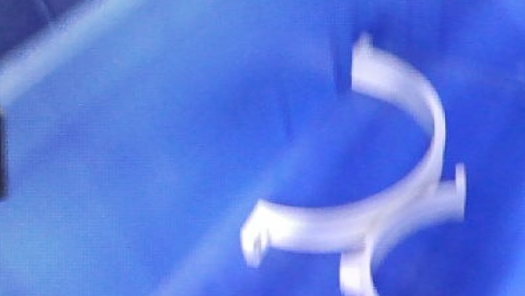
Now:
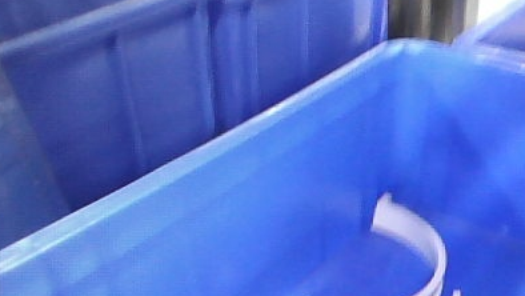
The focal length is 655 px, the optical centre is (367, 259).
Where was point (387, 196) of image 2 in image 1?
[365, 39]
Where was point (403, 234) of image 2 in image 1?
[390, 89]
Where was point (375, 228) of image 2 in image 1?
[354, 85]
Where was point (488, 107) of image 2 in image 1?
out of view
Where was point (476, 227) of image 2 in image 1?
[484, 70]
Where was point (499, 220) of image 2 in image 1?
[513, 59]
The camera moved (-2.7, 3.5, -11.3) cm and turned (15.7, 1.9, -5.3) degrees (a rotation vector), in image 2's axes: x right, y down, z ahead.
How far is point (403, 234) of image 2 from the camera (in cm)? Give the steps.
In image 1: (390, 89)
Lens distortion: small
Without the rotation = (390, 89) rotated by (-15.7, -1.9, 5.3) degrees = (375, 274)
Parallax in y = 274 - 234 = 40 px
Pixels from centre = 274 - 259 = 15 px
Depth = (focal length · move down - pixels from centre · move ahead) / parallax = (655 · 3.5 - 15 · (-11.3)) / 40 = (2292.5 - (-169.5)) / 40 = 2462 / 40 = 61.5 cm
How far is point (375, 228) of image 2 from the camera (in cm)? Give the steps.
In image 1: (354, 85)
Lens distortion: small
Without the rotation = (354, 85) rotated by (-15.7, -1.9, 5.3) degrees = (340, 267)
Parallax in y = 267 - 228 = 39 px
Pixels from centre = 267 - 259 = 8 px
Depth = (focal length · move down - pixels from centre · move ahead) / parallax = (655 · 3.5 - 8 · (-11.3)) / 39 = (2292.5 - (-90.4)) / 39 = 2382.9 / 39 = 61.1 cm
